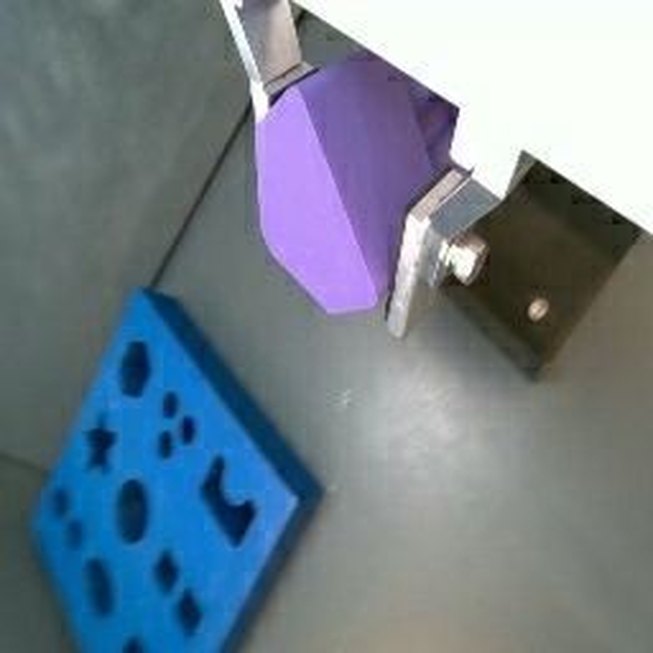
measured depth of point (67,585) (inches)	15.2
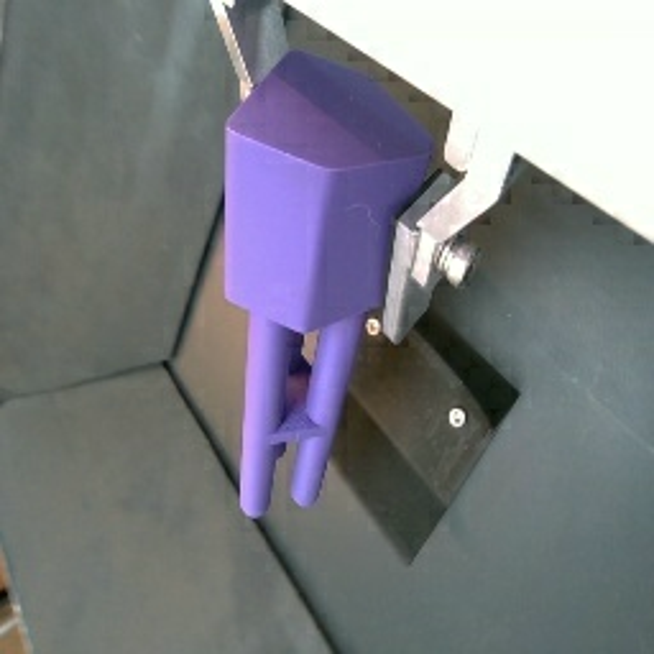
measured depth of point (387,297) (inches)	4.8
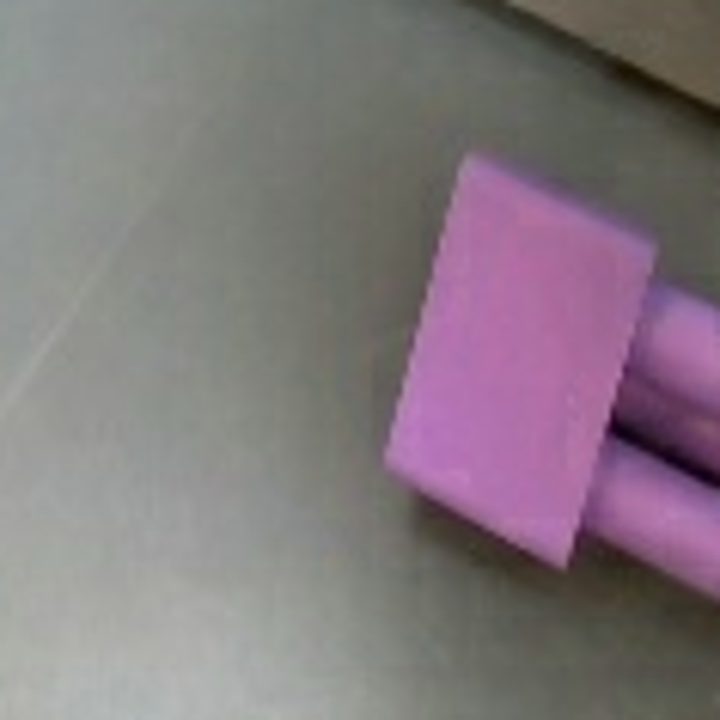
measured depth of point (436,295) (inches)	7.5
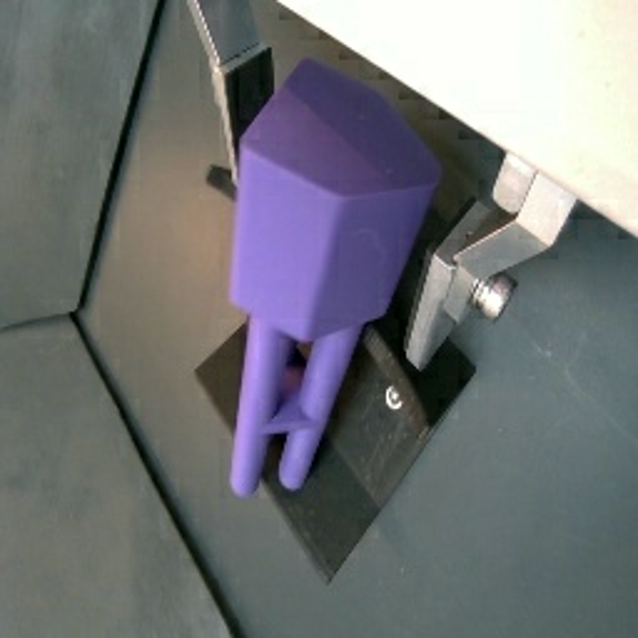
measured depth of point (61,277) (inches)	14.1
